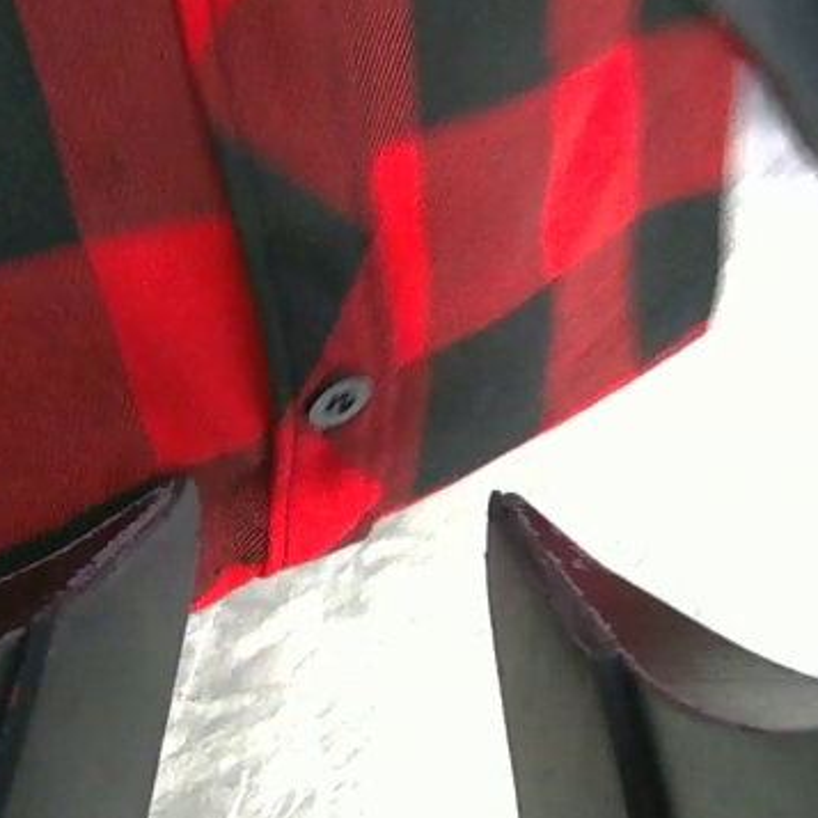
[request] To widen the gripper's gap from the plaid shirt at <278, 175>, is a move to the left or to the right needed?
[reply] right
[request] Is the dark button more than 3 centimeters off the line the gripper points along?
[reply] no
[request] To get the plaid shirt at <278, 175> onto the dark button, is the required image direction down or up?
[reply] down
